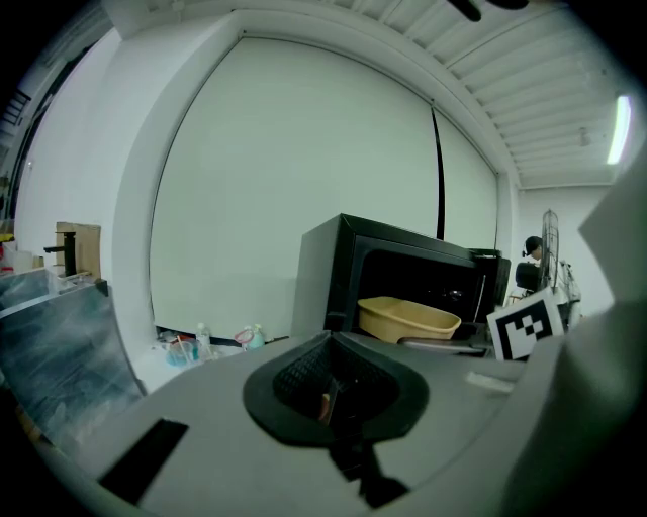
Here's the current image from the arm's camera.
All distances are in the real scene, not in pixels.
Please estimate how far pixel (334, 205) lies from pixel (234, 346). 92.2 centimeters or so.
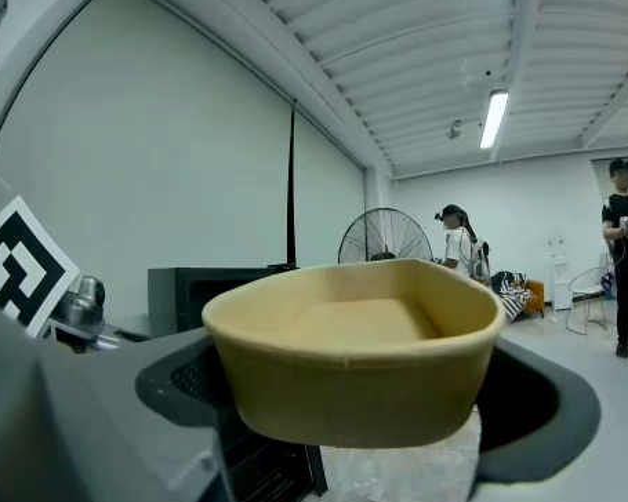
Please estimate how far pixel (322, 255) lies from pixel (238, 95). 153.7 centimeters or so.
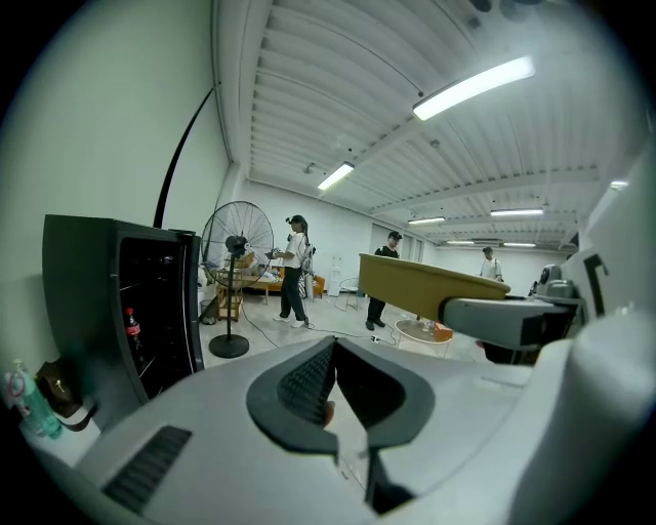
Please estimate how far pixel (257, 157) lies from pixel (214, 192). 129.9 centimeters or so.
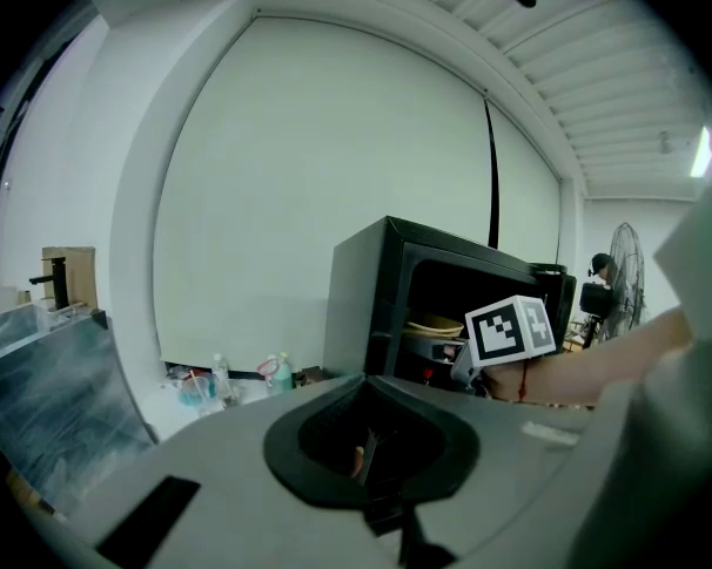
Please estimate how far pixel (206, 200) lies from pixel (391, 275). 78.7 centimeters or so.
